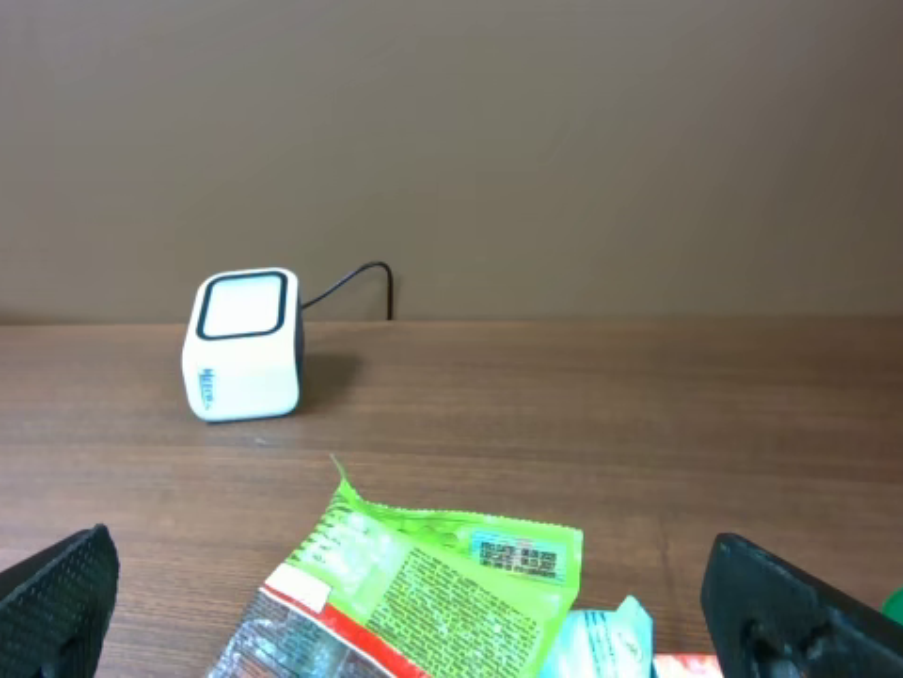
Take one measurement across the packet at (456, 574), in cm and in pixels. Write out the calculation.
True size: about 13.1 cm
Edges: (273, 574), (578, 574)
Apparent size = 578 - 273 = 305 px
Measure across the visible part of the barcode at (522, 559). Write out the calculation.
True size: about 3.1 cm
Edges: (479, 553), (555, 565)
Apparent size = sqrt((555 - 479)^2 + (565 - 553)^2) = 77 px
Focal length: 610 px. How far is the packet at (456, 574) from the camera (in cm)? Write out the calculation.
Distance = focal length * true size / apparent size = 610 * 13.1 / 305 = 26.2 cm
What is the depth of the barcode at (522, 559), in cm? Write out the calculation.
Distance = focal length * true size / apparent size = 610 * 3.1 / 77 = 24.6 cm
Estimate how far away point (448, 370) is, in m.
0.54
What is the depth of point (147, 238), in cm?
65.3
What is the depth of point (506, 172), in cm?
56.2
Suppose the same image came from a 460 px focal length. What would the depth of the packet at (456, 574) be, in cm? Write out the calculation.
Distance = focal length * true size / apparent size = 460 * 13.1 / 305 = 19.8 cm
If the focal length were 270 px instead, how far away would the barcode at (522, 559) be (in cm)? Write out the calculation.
Distance = focal length * true size / apparent size = 270 * 3.1 / 77 = 10.9 cm
